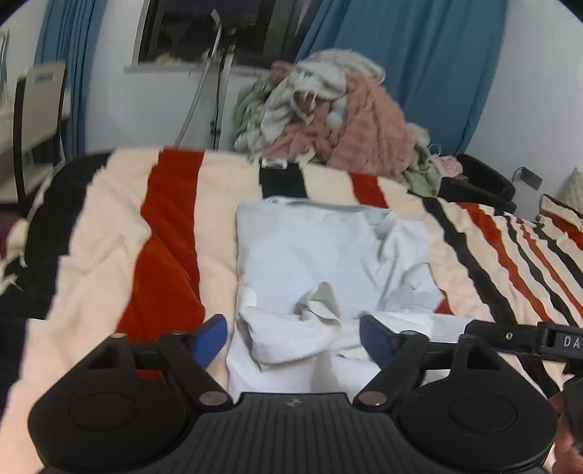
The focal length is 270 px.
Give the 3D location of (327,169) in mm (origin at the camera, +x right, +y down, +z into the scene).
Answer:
(74, -183, 601)

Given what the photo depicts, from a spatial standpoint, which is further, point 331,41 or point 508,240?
point 331,41

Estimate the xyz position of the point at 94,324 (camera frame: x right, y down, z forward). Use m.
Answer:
(-0.177, 0.065, 0.186)

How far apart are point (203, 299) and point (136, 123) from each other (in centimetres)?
160.8

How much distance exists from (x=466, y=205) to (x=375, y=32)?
1.276 meters

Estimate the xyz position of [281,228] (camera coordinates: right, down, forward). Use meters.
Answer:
(-0.016, -0.027, 0.330)

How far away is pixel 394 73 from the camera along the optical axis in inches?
54.66

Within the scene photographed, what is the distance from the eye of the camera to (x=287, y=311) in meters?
0.270

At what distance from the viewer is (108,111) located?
1.242m

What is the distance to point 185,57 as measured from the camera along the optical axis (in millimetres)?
1271

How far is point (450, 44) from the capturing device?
123.3 cm

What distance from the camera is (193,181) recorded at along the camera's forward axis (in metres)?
0.439

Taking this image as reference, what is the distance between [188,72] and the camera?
1.240 m

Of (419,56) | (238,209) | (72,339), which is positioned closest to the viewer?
(72,339)

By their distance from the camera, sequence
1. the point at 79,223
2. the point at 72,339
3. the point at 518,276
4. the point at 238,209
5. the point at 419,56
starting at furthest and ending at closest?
the point at 419,56 → the point at 518,276 → the point at 238,209 → the point at 79,223 → the point at 72,339

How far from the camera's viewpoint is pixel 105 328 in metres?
0.188

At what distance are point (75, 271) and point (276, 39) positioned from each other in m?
1.756

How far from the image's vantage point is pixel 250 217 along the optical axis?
0.349 m

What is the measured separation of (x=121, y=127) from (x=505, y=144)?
101.18 inches

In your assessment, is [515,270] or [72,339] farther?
[515,270]

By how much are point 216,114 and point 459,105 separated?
1.689 metres

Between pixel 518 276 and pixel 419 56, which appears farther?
pixel 419 56

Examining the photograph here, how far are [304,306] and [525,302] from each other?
21.44 inches
